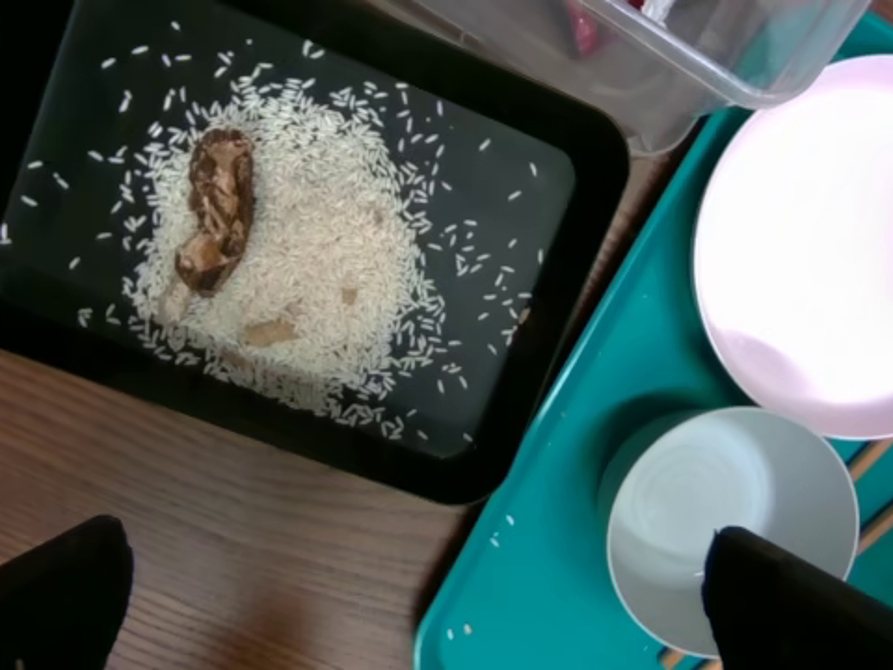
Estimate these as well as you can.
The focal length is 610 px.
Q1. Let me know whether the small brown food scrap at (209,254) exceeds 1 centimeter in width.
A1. yes

